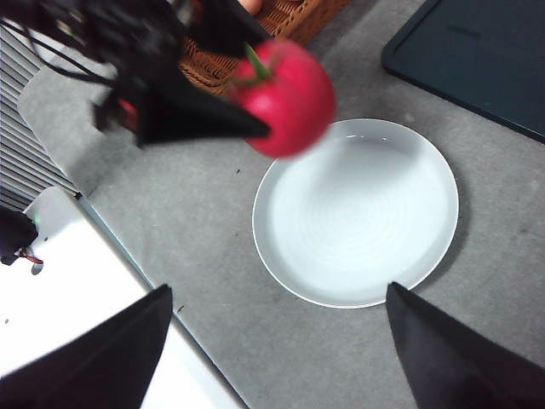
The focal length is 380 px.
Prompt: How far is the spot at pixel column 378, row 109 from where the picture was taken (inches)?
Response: 15.7 inches

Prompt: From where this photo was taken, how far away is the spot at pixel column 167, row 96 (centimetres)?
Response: 21.5 centimetres

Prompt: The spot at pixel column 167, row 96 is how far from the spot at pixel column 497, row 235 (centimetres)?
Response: 26.9 centimetres

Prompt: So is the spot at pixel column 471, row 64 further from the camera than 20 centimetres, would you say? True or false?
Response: true

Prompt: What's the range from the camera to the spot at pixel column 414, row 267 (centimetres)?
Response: 31.6 centimetres

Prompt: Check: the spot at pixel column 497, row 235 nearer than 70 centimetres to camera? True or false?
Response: true

